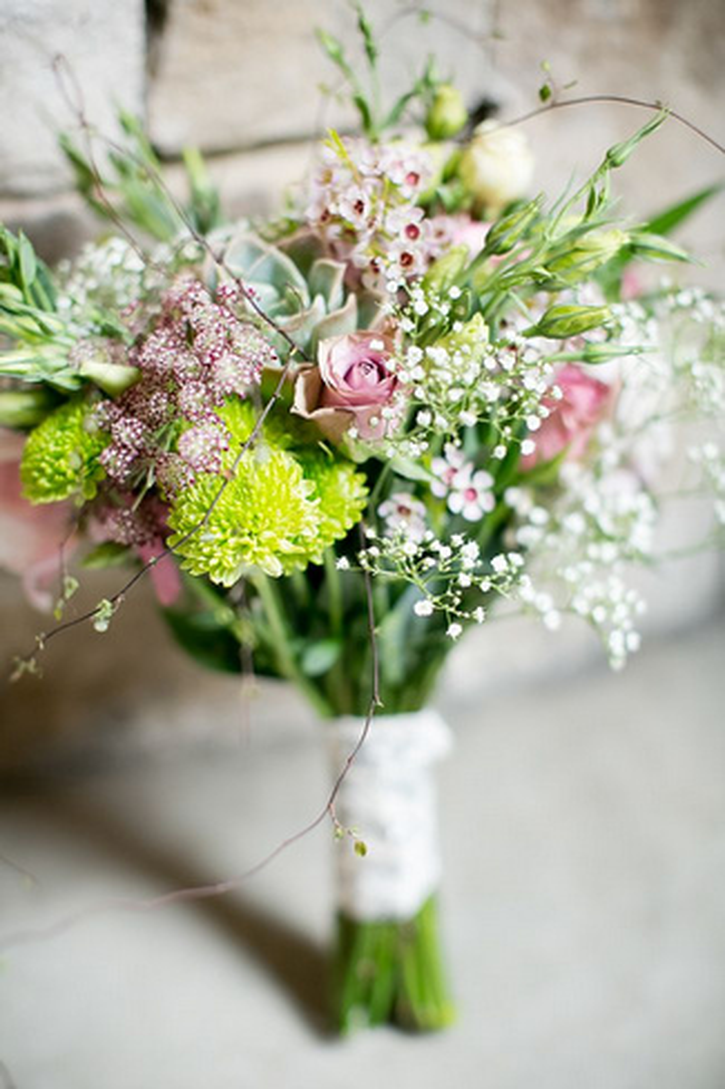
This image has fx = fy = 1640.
how wide would u say the white ribbon wrap is
(in cm) Leave out the unit.
5.3
narrower than 15 cm, the white flower cluster at (587,550)? True or false?
True
The small pink flower cluster at (184,387) to the white ribbon wrap at (389,813), how far? (in cm) Leave out the unit.
29.0
How long would the small pink flower cluster at (184,387) be if I held it up to a ruler? (in cm) Leave out the unit.
9.3
